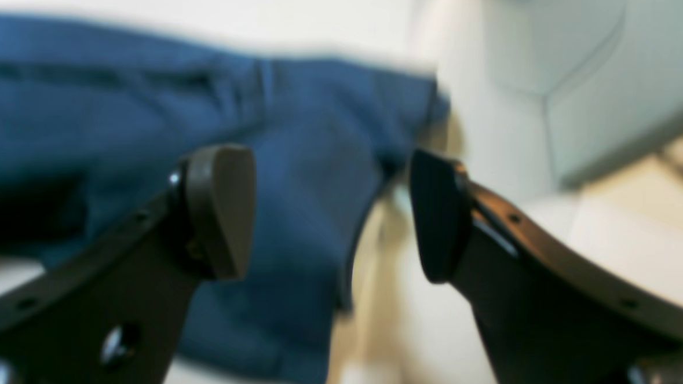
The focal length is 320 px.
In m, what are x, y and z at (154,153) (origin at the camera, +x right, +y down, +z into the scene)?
(-0.134, -0.027, 0.224)

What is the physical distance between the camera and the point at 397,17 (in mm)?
379

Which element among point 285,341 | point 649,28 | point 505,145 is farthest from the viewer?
point 505,145

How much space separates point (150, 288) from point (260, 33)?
305 millimetres

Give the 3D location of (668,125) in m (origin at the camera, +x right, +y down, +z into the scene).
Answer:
(0.207, -0.042, 0.204)

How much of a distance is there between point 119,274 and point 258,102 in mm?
229

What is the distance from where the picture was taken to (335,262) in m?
0.210

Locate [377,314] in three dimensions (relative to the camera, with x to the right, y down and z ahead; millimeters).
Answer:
(23, 81, 209)

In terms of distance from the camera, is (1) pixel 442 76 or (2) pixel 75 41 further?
(1) pixel 442 76

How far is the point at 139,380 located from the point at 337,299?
0.481 ft

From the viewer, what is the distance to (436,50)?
0.362m

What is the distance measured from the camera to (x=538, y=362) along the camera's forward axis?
0.064m

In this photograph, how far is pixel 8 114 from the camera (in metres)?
0.216

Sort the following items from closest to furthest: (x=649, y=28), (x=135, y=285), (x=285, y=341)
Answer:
1. (x=135, y=285)
2. (x=285, y=341)
3. (x=649, y=28)

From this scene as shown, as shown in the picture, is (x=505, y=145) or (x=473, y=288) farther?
(x=505, y=145)

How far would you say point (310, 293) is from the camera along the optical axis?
20.0cm

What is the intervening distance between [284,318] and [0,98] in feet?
0.858

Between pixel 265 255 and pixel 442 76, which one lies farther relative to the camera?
pixel 442 76

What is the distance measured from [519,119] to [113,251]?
36.5 centimetres

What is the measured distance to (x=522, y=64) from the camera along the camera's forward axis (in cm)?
38.0

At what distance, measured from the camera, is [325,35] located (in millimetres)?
335

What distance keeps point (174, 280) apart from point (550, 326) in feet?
0.275

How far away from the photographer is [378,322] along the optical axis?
0.207m
